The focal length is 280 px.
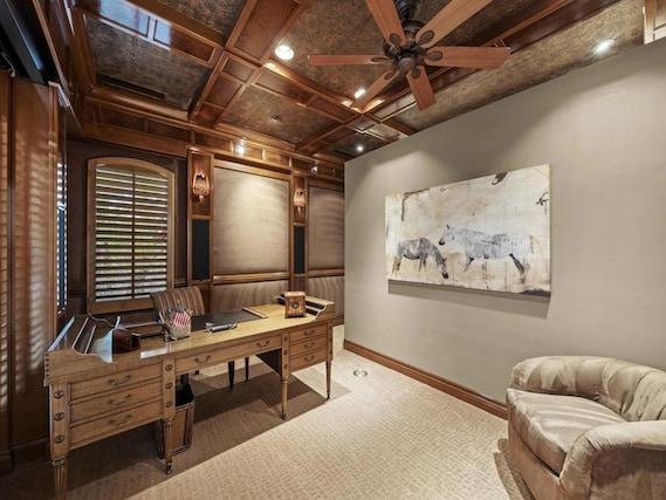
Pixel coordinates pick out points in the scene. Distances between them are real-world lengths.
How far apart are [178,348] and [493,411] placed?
8.98ft

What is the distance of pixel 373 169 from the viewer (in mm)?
3844

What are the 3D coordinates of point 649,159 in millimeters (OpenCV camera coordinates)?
(2125, -605, 1834)

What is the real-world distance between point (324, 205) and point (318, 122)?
1.75m

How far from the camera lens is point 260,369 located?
3.53m

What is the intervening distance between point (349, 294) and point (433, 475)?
254cm

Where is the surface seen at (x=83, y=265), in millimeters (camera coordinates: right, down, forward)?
(-2786, 172, 3128)

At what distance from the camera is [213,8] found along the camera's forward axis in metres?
2.14

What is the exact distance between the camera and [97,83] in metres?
3.09

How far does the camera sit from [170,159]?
376 cm

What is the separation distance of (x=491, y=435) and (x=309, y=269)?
3.67 meters

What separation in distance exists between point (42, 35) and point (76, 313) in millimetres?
2659

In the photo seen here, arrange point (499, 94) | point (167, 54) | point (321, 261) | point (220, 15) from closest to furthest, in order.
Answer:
1. point (220, 15)
2. point (167, 54)
3. point (499, 94)
4. point (321, 261)

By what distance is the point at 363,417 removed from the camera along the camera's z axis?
2.52m

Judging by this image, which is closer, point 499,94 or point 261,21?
point 261,21

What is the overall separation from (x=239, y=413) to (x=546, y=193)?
3307 millimetres

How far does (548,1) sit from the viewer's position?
6.48ft

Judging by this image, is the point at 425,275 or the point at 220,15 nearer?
the point at 220,15

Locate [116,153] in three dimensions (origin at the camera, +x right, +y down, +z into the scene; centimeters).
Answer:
(-260, -115, 336)

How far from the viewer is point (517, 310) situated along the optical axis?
8.02 ft

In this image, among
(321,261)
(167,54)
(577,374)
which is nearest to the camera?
(577,374)

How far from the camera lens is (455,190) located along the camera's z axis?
285 cm
